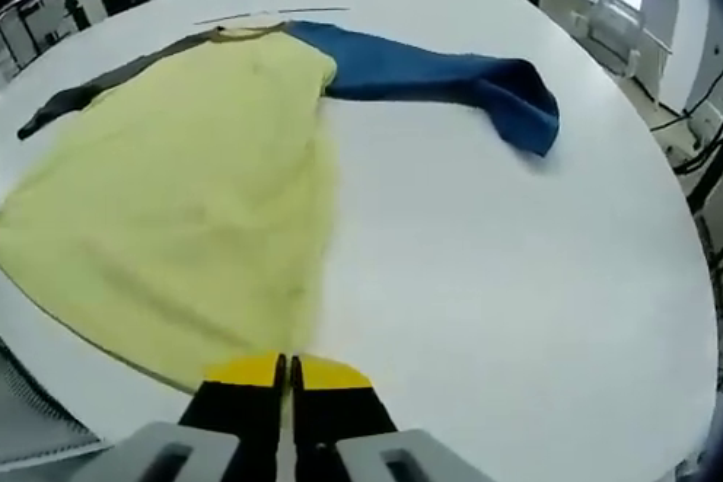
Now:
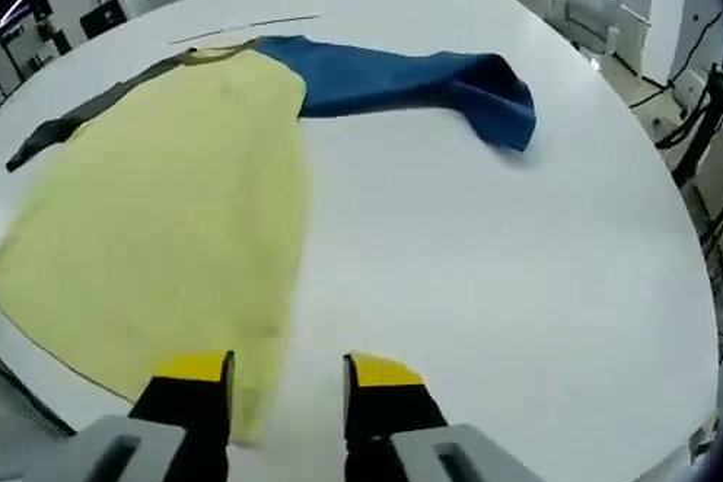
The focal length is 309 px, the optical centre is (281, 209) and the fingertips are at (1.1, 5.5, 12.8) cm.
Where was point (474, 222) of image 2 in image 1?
[496, 222]
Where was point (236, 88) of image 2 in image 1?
[267, 66]
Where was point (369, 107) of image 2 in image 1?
[394, 96]
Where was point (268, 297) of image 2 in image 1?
[290, 277]
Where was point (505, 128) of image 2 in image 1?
[528, 132]
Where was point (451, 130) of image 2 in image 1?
[474, 128]
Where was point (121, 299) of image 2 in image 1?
[130, 266]
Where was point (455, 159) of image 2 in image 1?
[479, 157]
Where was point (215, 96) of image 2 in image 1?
[244, 73]
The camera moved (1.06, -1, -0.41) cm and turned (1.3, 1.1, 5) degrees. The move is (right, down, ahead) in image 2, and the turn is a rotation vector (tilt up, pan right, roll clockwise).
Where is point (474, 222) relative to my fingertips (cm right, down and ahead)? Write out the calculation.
In image 1: (496, 222)
Lens distortion: too large to triangulate
Estimated depth ≈ 15.9 cm
Right of the camera ≈ 11.5 cm
Down from the camera ≈ 0.8 cm
Offset = (right, down, depth) - fingertips = (11.5, 0.8, 15.9) - (1.1, 5.5, 12.8) = (10.4, -4.7, 3.1) cm
Between the fingers? no
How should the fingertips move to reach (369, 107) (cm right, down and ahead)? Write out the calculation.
In image 1: (394, 96)
Lens distortion: too large to triangulate
Estimated depth ≈ 24.6 cm
Right of the camera ≈ 7.5 cm
Down from the camera ≈ -8.8 cm
Offset = (right, down, depth) - fingertips = (7.5, -8.8, 24.6) - (1.1, 5.5, 12.8) = (6.4, -14.3, 11.8) cm
Between the fingers? no
